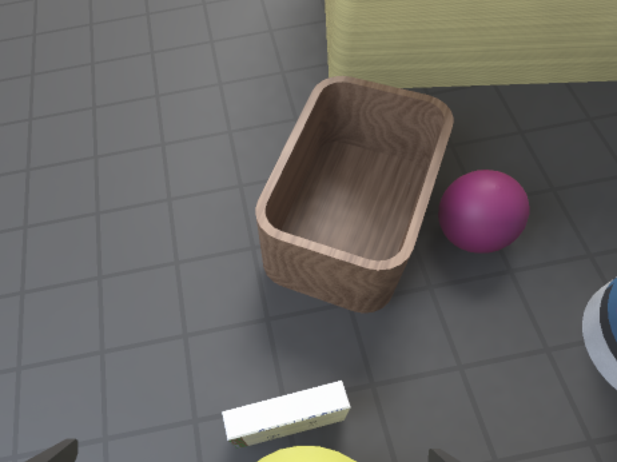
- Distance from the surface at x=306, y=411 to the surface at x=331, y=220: 11.2cm
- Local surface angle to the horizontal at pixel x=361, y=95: 90 degrees
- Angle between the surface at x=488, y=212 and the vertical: 53 degrees
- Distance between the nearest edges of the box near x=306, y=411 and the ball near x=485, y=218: 9.5cm
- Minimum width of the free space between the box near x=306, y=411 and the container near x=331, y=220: 4.4cm
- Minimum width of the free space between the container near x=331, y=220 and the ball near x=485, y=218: 0.7cm
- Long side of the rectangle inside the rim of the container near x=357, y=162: 9.4cm
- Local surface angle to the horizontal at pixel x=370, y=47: 90 degrees
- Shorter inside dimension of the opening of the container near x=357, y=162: 6.3cm
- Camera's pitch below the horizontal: 59 degrees
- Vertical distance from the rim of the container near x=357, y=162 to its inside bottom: 4.5cm
